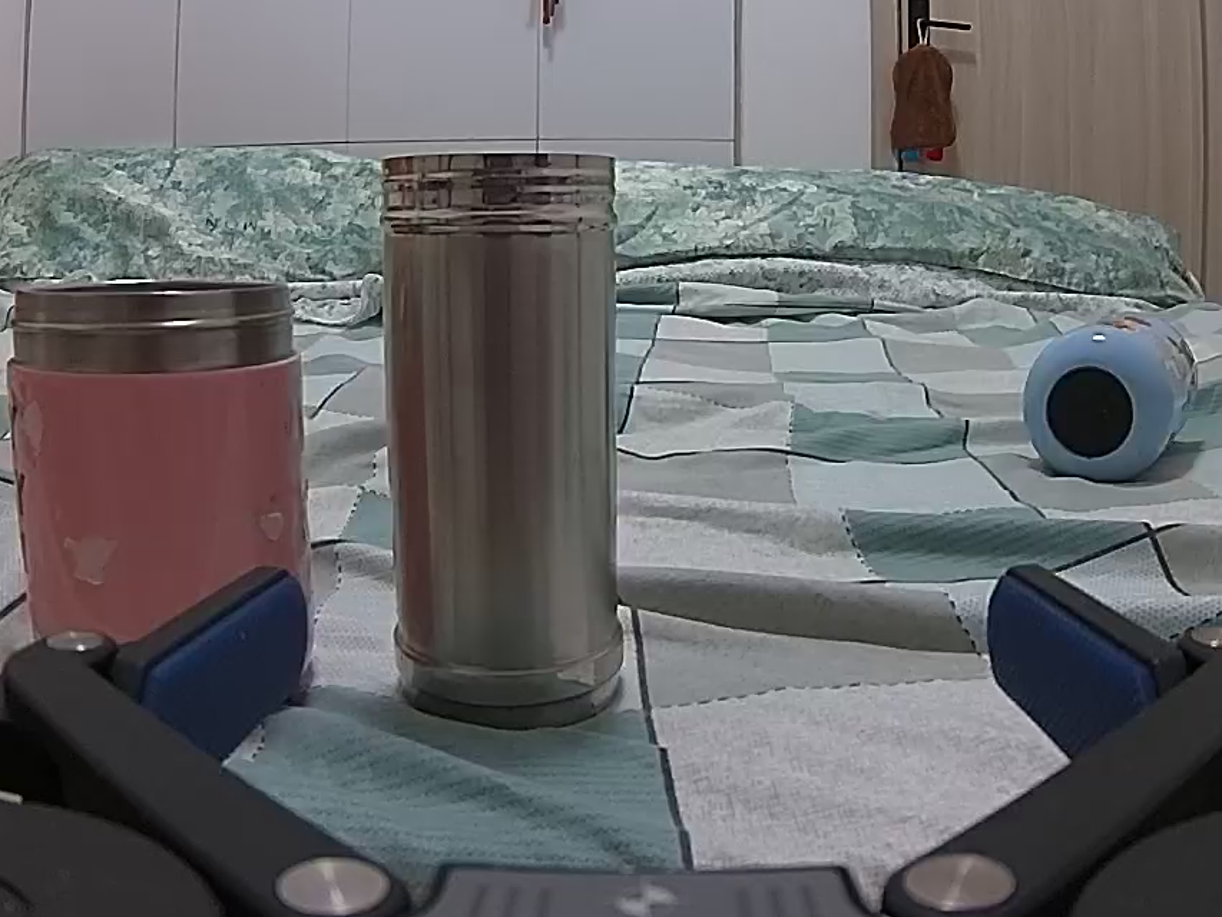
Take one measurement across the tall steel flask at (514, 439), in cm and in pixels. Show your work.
True size ≈ 5.7 cm
Edge pixels: (388, 442), (614, 438)
Size in pixels = √((614 − 388)² + (442 − 438)²) = 226 px
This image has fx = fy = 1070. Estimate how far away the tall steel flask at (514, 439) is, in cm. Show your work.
Depth = focal length × true size / size in pixels = 1070 × 5.7 / 226 = 27.0 cm
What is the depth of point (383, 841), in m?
0.187
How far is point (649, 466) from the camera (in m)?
0.513
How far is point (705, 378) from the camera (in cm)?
73.7
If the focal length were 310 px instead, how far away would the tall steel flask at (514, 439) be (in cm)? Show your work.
Depth = focal length × true size / size in pixels = 310 × 5.7 / 226 = 7.8 cm
